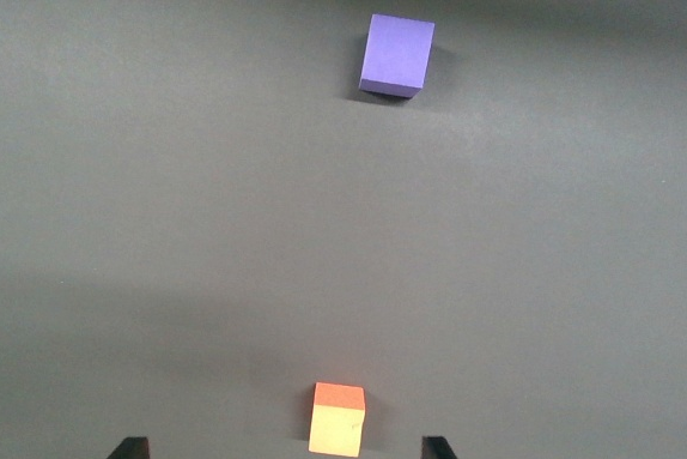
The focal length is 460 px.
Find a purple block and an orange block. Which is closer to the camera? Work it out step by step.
Purple block: at (397, 54), depth ≈ 44.8 cm
Orange block: at (338, 422), depth ≈ 53.8 cm
Compare the depths: 44.8 < 53.8
Closer: purple block
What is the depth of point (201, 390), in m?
0.604
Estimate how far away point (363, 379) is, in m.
0.587
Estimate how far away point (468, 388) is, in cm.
58.1
